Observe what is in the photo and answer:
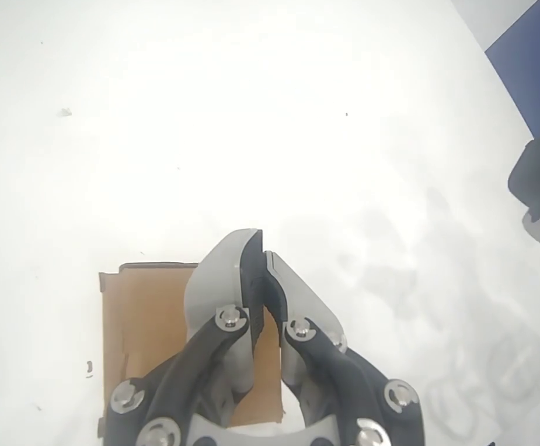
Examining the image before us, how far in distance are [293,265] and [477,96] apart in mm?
304

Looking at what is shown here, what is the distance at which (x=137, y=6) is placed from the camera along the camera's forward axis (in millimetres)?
287

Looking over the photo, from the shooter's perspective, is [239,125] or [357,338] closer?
[357,338]

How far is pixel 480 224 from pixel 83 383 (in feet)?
1.254

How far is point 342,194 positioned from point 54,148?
0.827ft

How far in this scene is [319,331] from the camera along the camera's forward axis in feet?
0.286

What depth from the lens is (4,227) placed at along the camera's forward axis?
0.205 metres

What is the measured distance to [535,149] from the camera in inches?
7.33

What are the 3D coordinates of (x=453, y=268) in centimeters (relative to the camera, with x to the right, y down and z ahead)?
(17.7, 4.3, 26.3)

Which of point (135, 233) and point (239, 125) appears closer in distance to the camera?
point (135, 233)

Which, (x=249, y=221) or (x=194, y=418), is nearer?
(x=194, y=418)

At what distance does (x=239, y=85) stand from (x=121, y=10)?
0.140 meters

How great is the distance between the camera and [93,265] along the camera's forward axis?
0.208 meters

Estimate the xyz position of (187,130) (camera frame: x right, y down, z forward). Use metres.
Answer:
(-0.074, -0.082, 0.256)

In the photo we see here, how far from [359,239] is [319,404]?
197 mm

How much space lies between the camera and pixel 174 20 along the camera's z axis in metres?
0.289

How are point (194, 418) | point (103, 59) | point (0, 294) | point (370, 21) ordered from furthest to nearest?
1. point (370, 21)
2. point (103, 59)
3. point (0, 294)
4. point (194, 418)

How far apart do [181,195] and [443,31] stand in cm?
37.4

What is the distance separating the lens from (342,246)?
9.79 inches

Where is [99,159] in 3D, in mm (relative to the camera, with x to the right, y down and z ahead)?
(-142, -53, 235)

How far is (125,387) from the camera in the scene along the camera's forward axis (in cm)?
6.6

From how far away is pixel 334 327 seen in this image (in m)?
0.090

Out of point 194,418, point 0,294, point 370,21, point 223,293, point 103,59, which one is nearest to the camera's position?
point 194,418
